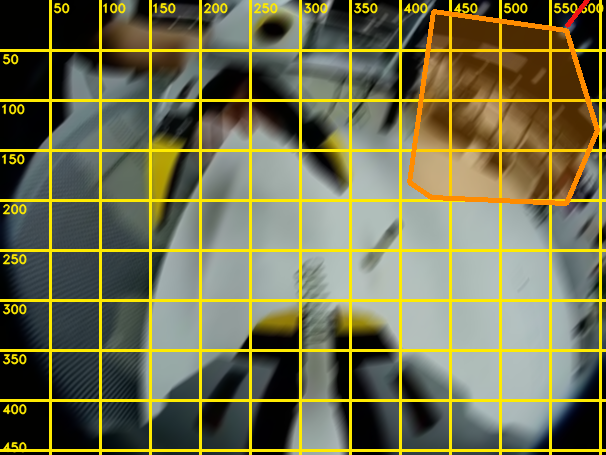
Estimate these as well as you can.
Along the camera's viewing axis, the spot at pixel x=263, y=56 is 0.112 meters out.
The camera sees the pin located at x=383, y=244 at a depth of 0.178 meters.
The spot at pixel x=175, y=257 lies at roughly 0.169 meters from the camera.
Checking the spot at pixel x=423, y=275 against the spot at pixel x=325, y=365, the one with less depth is the spot at pixel x=325, y=365.
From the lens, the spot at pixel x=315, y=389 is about 0.119 meters away.
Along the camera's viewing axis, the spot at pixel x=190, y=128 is 0.098 meters out.
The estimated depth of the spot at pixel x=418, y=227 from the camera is 0.257 meters.
